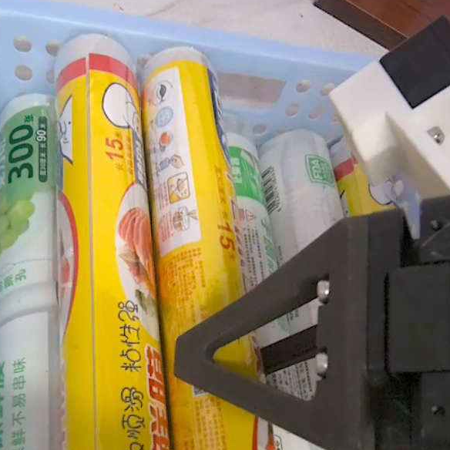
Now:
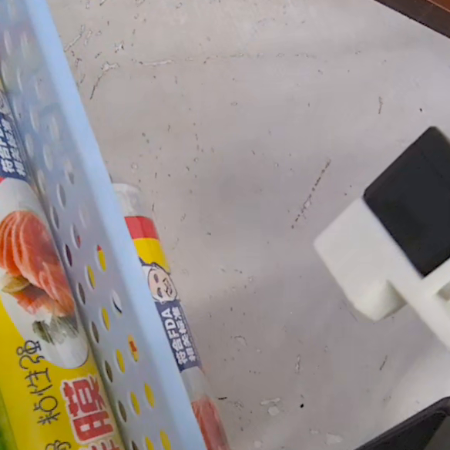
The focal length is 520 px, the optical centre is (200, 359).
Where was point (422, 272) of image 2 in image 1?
moved
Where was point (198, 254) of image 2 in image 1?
out of view
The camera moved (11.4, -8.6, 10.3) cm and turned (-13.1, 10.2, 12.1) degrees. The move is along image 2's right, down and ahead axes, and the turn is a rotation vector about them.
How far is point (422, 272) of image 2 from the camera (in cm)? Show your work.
Match in image 1: it moved, so can't triangulate
Depth by eye ≈ 15.0 cm
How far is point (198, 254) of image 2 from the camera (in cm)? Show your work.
Match in image 1: out of view, so can't triangulate
Depth by eye ≈ 26.2 cm
